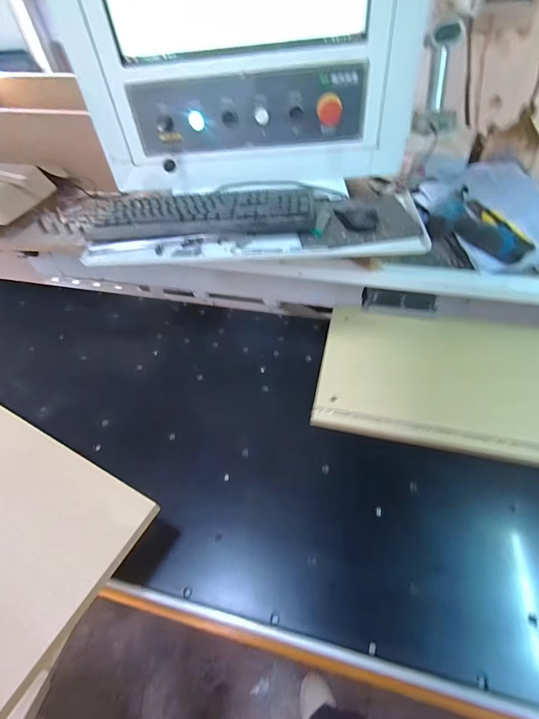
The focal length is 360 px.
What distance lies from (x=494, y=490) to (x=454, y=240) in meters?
0.485

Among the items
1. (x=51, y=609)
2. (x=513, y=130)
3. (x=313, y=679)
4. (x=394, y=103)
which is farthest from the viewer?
(x=313, y=679)

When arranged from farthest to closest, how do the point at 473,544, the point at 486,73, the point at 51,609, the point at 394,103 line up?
the point at 486,73
the point at 394,103
the point at 473,544
the point at 51,609

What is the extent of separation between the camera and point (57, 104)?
1.389 metres

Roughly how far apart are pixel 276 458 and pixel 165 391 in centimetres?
26.9

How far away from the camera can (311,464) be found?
23.96 inches

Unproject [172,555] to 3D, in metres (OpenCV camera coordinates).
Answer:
(-0.145, 0.293, 0.533)

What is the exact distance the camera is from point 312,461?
24.00 inches

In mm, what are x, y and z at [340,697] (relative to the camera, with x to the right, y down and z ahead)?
(213, 1021, 1080)

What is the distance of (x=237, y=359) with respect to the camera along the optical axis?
30.50 inches

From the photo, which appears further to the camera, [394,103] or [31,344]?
[31,344]

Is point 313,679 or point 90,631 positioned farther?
point 90,631

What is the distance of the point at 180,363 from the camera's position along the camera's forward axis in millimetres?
771

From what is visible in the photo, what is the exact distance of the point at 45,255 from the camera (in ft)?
4.247

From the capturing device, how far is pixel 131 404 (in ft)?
2.330

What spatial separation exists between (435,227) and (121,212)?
25.77 inches

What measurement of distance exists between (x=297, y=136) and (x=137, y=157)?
1.130ft

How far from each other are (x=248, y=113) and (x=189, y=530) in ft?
2.496

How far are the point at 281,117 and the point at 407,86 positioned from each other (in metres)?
0.232

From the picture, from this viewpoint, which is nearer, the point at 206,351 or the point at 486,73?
the point at 206,351

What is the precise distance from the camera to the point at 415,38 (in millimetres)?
595

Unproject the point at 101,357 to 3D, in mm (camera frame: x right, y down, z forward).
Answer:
(-382, -4, 806)

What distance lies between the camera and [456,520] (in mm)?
554
